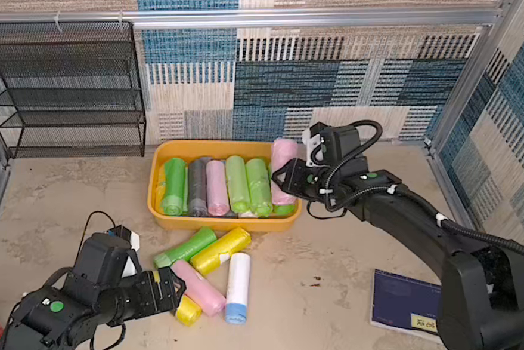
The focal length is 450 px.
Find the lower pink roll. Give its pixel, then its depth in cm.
(217, 194), 103.7 cm
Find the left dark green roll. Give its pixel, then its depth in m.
(175, 168), 1.087 m
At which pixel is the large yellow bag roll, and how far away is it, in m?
(160, 172), 1.113 m
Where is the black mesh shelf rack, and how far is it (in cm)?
(51, 88), 111.6 cm
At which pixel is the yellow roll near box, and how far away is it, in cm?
(234, 240), 100.4 cm
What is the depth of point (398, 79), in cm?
111.8
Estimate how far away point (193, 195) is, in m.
1.044
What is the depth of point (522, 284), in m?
0.511
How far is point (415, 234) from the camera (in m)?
0.595
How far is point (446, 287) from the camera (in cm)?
52.3
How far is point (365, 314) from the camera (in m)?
0.928
